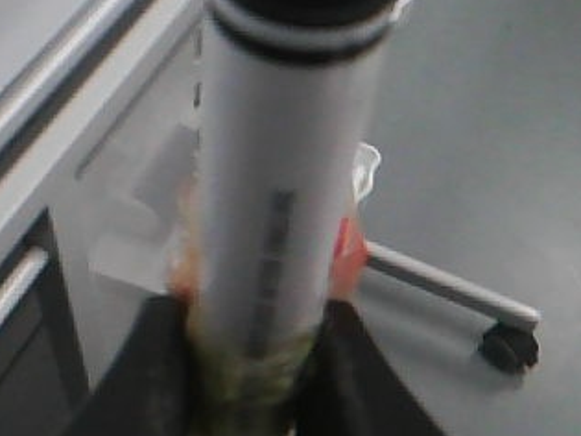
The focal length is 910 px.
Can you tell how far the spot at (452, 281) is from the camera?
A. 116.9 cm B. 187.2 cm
A
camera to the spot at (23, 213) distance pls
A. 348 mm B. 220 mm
A
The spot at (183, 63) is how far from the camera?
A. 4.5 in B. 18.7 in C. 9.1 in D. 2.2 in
B
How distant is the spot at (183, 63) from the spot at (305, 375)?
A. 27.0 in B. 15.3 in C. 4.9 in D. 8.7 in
B
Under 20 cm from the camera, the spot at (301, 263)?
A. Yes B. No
A
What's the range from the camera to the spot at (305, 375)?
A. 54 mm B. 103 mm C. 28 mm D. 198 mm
B
